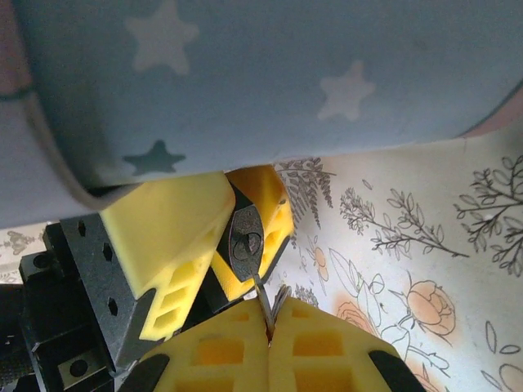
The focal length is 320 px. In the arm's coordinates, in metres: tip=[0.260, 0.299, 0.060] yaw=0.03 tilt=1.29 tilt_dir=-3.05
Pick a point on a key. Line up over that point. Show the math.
Key: at (263, 302)
Spot straight below the gripper: (402, 282)
Error right in the picture ≈ 0.004 m
Error up in the picture ≈ 0.010 m, ignoring height (the point only appears below the landing spot because of the viewpoint)
Picture right, in the arm's axes = (cos(yaw), sin(yaw)) = (cos(0.03), sin(0.03)) = (1.000, 0.030)
Picture up, in the arm's axes = (-sin(yaw), cos(yaw)) = (-0.030, 1.000)
Move = error right × picture right + error up × picture up = 0.004 × (1.000, 0.030) + 0.010 × (-0.030, 1.000) = (0.004, 0.010) m
Goal = tip + move = (0.260, 0.299) + (0.004, 0.010) = (0.264, 0.309) m
Length of the move = √(0.004² + 0.010²) = 0.011 m
Already lined up (within 0.02 m)? 0.011 < 0.02, so yes
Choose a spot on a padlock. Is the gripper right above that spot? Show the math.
Padlock: at (244, 239)
Spot straight below the gripper: (402, 282)
Error right in the picture ≈ -0.023 m
Error up in the picture ≈ 0.012 m
Picture right, in the arm's axes = (cos(yaw), sin(yaw)) = (cos(0.03), sin(0.03)) = (1.000, 0.030)
Picture up, in the arm's axes = (-sin(yaw), cos(yaw)) = (-0.030, 1.000)
Move = error right × picture right + error up × picture up = -0.023 × (1.000, 0.030) + 0.012 × (-0.030, 1.000) = (-0.023, 0.011) m
Goal = tip + move = (0.260, 0.299) + (-0.023, 0.011) = (0.237, 0.310) m
Length of the move = √((-0.023)² + 0.011²) = 0.025 m
Lined up (within 0.02 m)? 0.025 ≥ 0.02, so no
